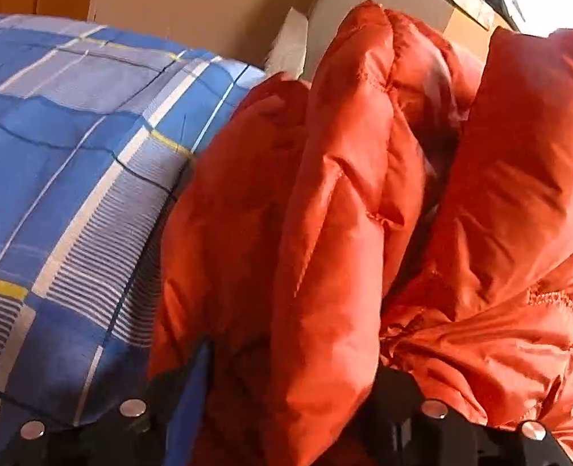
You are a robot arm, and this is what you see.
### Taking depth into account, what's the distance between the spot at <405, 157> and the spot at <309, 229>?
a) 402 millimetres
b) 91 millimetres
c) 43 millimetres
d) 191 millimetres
c

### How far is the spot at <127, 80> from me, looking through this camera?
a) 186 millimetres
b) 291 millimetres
b

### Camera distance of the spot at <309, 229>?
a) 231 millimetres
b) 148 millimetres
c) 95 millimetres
c

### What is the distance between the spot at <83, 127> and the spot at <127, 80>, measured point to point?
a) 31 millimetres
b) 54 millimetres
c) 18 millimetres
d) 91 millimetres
d

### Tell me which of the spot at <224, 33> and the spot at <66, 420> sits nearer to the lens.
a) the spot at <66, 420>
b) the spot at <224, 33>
a

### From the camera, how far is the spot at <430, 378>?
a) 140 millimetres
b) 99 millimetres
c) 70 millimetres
b

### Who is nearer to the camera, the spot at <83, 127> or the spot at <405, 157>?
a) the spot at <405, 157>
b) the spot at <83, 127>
a

